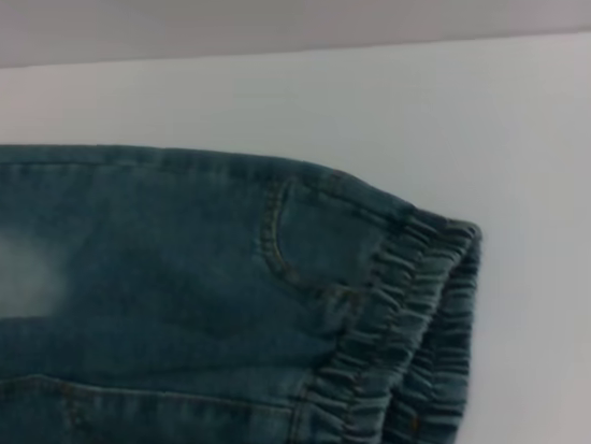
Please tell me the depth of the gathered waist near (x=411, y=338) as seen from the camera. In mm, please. 329
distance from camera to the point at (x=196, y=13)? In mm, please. 502
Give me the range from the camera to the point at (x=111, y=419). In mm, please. 359
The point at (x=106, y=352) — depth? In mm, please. 370
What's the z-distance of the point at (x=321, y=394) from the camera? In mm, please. 322
